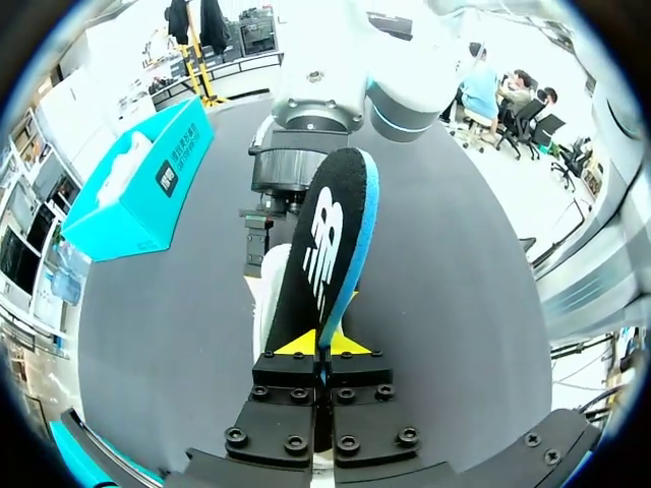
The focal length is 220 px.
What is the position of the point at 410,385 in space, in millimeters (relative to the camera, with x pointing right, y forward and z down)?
(104, 206, 165)

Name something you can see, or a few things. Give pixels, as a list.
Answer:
- insole (331, 234)

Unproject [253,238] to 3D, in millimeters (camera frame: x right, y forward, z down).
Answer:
(-72, 214, -11)

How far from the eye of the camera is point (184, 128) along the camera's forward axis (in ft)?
1.093

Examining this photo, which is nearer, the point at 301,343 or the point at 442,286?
the point at 301,343

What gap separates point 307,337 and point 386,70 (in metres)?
0.260

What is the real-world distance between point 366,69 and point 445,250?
10.63 inches

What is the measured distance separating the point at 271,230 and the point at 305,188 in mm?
203

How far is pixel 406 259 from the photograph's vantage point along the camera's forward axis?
288 mm

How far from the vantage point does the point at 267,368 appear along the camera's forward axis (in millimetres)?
72

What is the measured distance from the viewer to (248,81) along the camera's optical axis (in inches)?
81.70

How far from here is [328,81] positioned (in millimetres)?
147

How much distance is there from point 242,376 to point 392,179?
39.2 centimetres

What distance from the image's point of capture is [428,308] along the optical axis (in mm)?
252

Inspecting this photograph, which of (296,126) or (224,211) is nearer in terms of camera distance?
(296,126)

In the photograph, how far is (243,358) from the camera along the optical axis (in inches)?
8.98

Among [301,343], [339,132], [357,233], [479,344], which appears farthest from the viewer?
[479,344]

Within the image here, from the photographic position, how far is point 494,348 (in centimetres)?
21.3
